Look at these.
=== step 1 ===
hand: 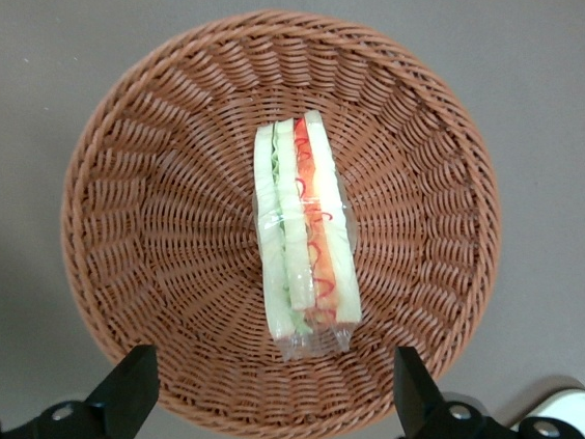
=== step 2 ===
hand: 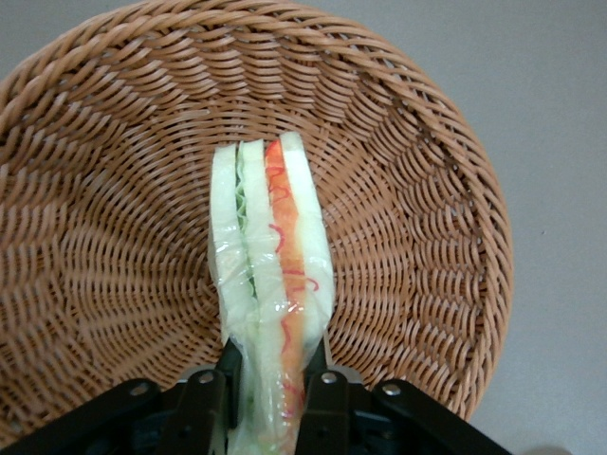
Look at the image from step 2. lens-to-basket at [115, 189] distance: 8.5 inches
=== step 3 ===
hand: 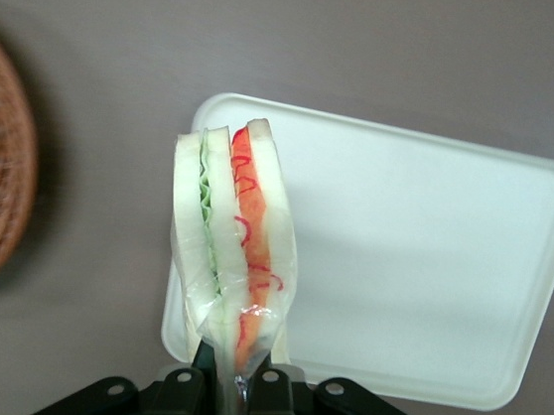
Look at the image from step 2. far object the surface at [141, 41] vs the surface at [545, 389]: the surface at [545, 389]
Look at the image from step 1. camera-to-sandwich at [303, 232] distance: 8.6 inches
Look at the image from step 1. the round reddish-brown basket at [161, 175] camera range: 12.1 inches
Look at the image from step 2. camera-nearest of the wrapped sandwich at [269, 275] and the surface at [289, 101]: the wrapped sandwich at [269, 275]
